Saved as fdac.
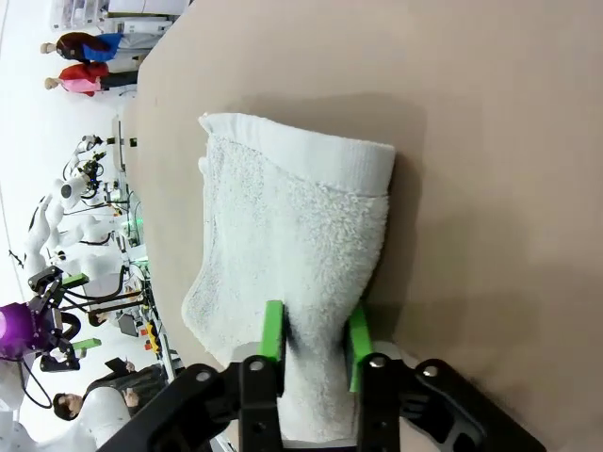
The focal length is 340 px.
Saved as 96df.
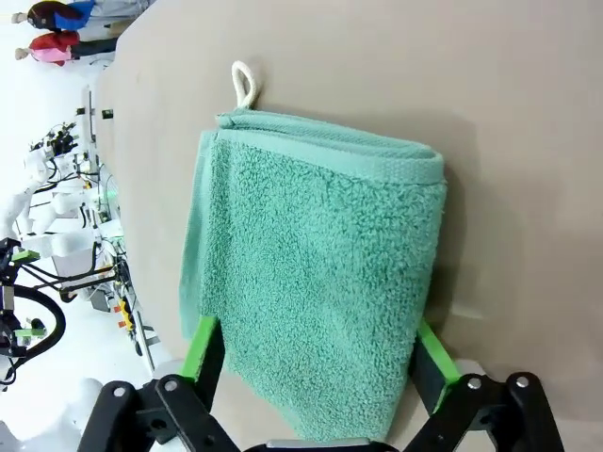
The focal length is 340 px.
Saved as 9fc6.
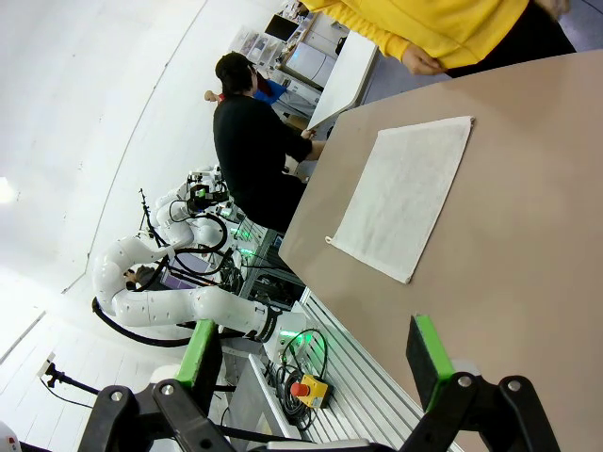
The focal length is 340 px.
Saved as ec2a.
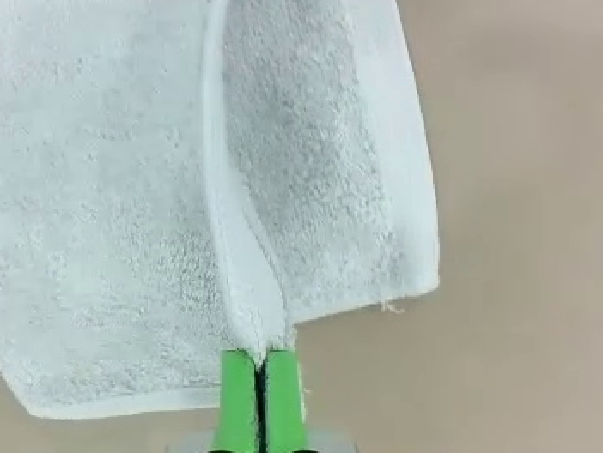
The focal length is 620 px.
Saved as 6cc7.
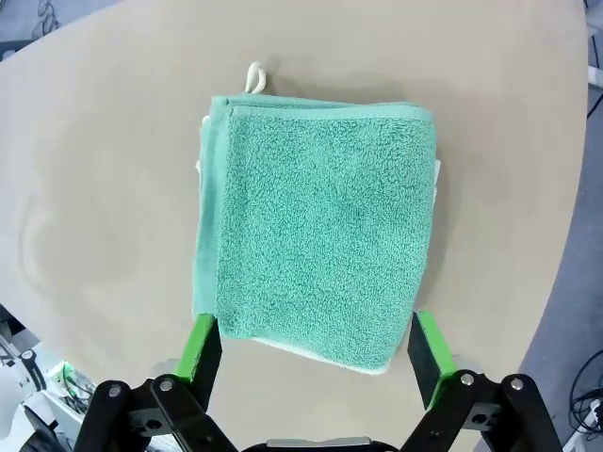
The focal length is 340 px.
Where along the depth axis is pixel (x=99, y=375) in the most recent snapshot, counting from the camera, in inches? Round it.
19 inches
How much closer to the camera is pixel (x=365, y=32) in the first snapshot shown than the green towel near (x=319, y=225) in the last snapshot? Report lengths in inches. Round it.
4 inches
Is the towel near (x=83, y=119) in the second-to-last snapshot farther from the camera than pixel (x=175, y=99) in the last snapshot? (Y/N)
N
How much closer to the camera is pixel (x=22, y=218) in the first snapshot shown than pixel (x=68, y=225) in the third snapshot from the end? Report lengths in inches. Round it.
26 inches
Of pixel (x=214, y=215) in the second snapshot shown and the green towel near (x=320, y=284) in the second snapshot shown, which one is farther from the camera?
pixel (x=214, y=215) in the second snapshot shown
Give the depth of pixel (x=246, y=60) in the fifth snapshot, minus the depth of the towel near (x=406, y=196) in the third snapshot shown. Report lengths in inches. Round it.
-16 inches
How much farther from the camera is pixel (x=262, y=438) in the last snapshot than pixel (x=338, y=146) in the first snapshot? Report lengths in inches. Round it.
10 inches
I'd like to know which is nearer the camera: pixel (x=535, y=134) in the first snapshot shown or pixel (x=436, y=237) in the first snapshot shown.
pixel (x=535, y=134) in the first snapshot shown
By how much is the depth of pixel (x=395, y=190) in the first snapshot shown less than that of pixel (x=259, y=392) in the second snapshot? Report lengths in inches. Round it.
3 inches
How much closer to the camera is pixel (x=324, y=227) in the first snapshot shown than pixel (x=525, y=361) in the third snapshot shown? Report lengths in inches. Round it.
8 inches
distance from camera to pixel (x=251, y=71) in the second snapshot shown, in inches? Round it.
8 inches
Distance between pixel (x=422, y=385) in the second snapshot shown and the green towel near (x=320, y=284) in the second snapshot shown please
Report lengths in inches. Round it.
2 inches
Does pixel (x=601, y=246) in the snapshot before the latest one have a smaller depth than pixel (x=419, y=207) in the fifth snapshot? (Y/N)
N
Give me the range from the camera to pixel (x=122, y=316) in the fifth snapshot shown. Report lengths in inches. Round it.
16 inches
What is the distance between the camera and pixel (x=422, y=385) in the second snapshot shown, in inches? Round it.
4 inches
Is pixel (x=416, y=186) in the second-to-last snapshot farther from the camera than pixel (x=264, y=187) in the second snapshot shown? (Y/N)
Y
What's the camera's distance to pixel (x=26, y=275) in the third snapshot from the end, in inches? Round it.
143 inches
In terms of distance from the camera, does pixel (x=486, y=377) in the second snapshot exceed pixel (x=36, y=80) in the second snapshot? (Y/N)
N
